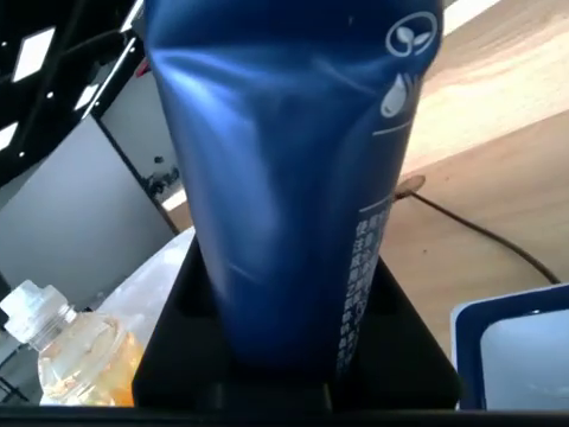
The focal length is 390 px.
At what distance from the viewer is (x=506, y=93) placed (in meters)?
0.449

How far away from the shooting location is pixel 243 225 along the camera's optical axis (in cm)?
5.4

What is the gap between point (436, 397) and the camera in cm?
6.8

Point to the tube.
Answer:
(295, 179)

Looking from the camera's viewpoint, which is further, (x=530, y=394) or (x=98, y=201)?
(x=98, y=201)

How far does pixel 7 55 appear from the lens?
10.875ft

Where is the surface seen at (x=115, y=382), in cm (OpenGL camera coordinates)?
(-12.2, -12.2, -26.9)

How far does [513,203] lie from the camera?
1.273 ft

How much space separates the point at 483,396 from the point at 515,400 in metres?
0.013

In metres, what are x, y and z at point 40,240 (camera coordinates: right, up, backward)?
(-0.505, -0.056, -0.757)

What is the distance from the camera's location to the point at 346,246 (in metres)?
0.056

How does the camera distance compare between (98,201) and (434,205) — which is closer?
(434,205)

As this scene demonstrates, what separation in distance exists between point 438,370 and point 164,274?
13.28 inches

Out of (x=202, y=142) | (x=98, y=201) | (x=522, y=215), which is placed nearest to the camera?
(x=202, y=142)

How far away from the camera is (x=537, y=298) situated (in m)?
0.211

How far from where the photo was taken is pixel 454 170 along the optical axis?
1.633 ft

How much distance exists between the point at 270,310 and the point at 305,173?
0.081ft

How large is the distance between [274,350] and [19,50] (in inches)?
174.85
